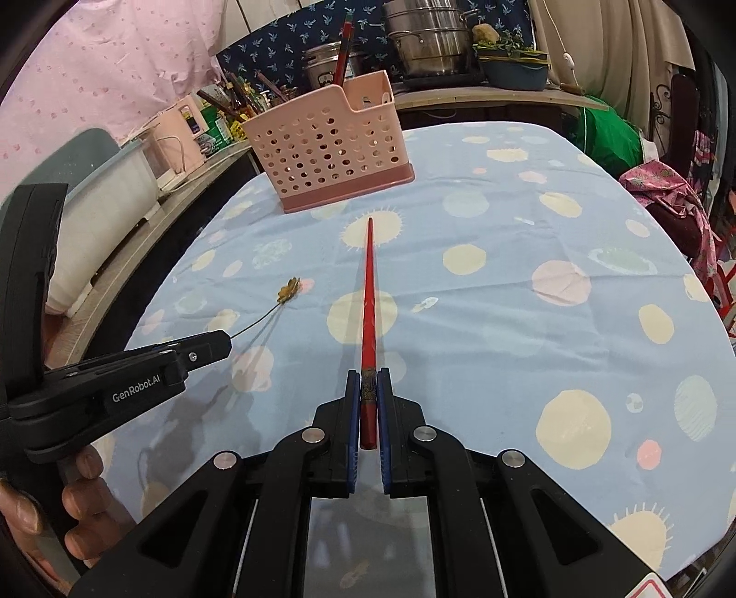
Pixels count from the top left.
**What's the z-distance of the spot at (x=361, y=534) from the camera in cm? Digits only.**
11

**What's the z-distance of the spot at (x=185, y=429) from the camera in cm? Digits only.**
18

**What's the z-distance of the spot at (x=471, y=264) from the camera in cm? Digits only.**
21

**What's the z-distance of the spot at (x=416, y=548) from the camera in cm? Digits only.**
10

